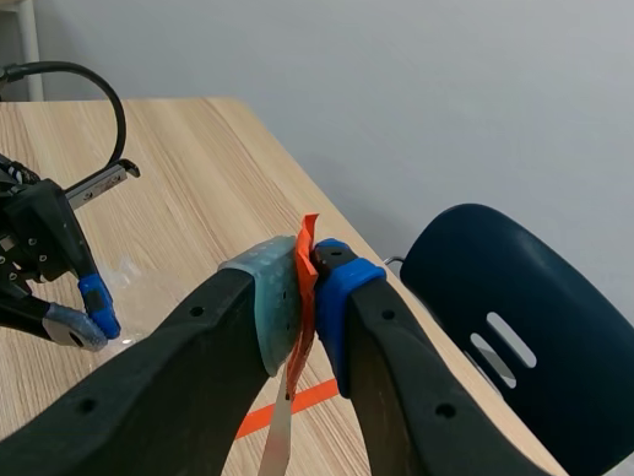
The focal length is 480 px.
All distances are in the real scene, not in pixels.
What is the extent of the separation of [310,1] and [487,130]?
0.487m

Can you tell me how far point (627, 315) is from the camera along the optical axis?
1271 millimetres

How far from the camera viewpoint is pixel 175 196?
28.59 inches

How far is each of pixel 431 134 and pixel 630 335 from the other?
658 mm

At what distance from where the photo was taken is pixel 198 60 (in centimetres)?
119.8

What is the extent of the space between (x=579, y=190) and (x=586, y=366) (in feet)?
1.969

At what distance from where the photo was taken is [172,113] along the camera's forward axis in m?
0.898

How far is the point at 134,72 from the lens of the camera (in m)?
1.270

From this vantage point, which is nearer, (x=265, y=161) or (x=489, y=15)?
(x=265, y=161)

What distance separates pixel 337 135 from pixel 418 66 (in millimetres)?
260

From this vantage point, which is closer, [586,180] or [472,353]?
[472,353]

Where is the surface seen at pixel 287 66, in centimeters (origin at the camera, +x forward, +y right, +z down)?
(113.9, -6.8, -40.2)

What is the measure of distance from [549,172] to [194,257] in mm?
868

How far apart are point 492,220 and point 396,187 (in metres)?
0.498

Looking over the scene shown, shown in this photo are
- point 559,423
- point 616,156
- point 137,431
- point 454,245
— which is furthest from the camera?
point 616,156

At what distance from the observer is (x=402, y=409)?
6.5cm

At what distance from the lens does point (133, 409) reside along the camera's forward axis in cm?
6.5

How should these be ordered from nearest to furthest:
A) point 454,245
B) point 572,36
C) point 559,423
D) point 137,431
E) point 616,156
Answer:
1. point 137,431
2. point 559,423
3. point 454,245
4. point 572,36
5. point 616,156

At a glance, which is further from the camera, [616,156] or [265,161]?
[616,156]

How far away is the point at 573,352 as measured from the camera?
66.9cm

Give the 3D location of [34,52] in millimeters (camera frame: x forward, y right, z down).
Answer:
(1304, -735, -486)

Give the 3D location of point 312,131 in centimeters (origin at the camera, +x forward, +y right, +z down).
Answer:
(121.8, -1.1, -26.7)

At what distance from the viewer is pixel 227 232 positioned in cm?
69.4
